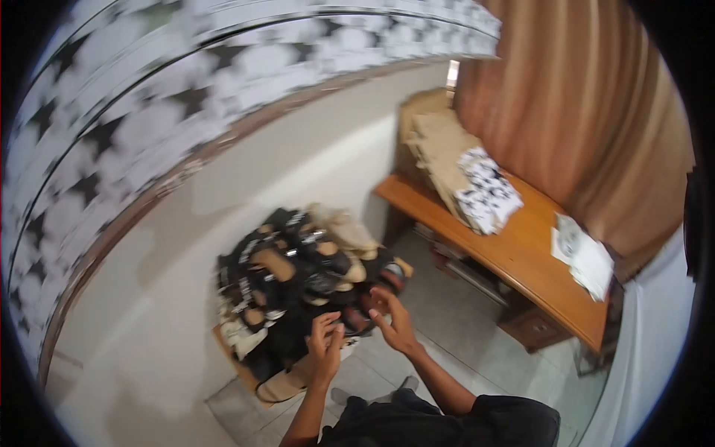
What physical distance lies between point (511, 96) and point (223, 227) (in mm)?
1442

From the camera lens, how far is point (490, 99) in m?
0.97

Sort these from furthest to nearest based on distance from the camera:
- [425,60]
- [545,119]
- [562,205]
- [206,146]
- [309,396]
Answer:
[562,205]
[545,119]
[425,60]
[309,396]
[206,146]

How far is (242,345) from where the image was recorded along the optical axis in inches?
23.79

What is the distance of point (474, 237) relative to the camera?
92.2 cm

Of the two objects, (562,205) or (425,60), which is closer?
(425,60)

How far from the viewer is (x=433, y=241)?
1653 millimetres

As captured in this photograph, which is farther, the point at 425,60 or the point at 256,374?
the point at 256,374

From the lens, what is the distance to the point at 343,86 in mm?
269

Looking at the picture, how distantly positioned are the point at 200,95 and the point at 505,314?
1.77m

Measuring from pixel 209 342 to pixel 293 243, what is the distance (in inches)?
23.85

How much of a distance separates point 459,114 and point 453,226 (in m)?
0.76

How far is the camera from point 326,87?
0.26 meters

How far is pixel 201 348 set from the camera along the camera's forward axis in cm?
68.9

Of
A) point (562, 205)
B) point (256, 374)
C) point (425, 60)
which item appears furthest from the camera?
point (562, 205)

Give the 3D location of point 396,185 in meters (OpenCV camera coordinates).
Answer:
(0.228, -0.195, 1.129)

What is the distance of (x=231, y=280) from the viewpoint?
64.4 centimetres

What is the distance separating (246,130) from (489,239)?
103.7 centimetres

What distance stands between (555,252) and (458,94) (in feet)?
3.46

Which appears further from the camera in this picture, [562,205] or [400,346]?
[562,205]

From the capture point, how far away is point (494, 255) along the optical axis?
2.899ft

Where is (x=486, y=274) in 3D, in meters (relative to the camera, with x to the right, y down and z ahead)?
(0.972, 0.357, 1.423)

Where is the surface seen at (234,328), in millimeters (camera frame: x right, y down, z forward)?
(-362, 322, 596)
